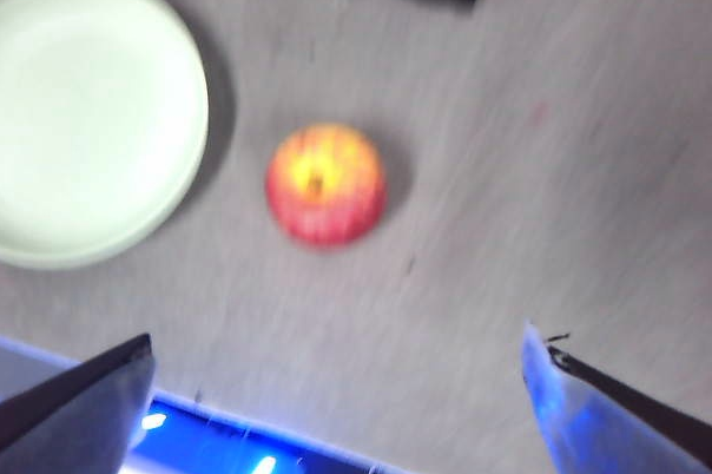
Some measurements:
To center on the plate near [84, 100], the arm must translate left.
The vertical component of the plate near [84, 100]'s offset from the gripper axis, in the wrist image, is 3.3 centimetres up.
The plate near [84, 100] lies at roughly 37.1 centimetres from the camera.
